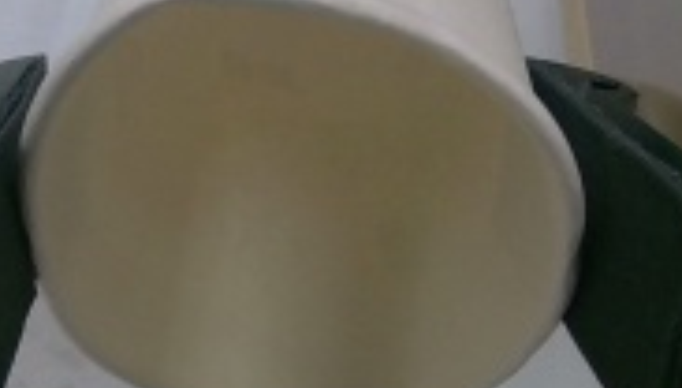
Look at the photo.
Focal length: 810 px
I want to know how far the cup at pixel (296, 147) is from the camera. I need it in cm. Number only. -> 8
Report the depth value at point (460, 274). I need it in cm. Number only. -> 9
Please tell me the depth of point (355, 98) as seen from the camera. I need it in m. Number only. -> 0.08
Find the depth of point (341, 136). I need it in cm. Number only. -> 8
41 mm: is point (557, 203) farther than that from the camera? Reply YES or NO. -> YES
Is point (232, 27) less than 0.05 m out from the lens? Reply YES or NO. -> NO
